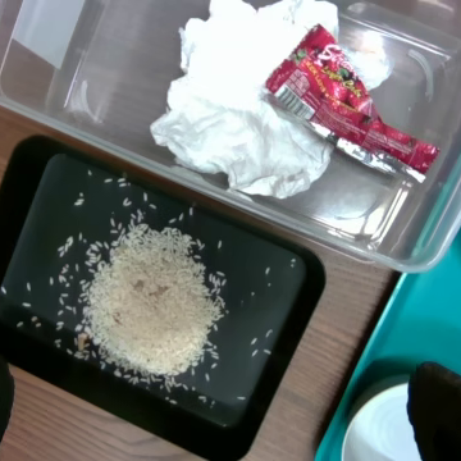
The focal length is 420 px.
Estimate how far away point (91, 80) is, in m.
0.362
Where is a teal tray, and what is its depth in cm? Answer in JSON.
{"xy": [451, 324], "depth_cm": 33.7}
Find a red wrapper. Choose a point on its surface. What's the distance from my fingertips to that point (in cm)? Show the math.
Where the fingertips would meet: pixel (208, 379), depth ≈ 9.5 cm
Red wrapper: pixel (315, 85), depth ≈ 31.2 cm
Ahead = object depth − fingertip depth = 31.2 − 9.5 = 21.7 cm
Right of the fingertips ≈ 7.8 cm
Down from the fingertips ≈ -14.4 cm
Straight-line distance = √(ahead² + right² + down²) = √(21.7² + 7.8² + (-14.4)²) = 27.2 cm
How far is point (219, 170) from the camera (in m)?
0.340
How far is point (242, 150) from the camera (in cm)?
33.3
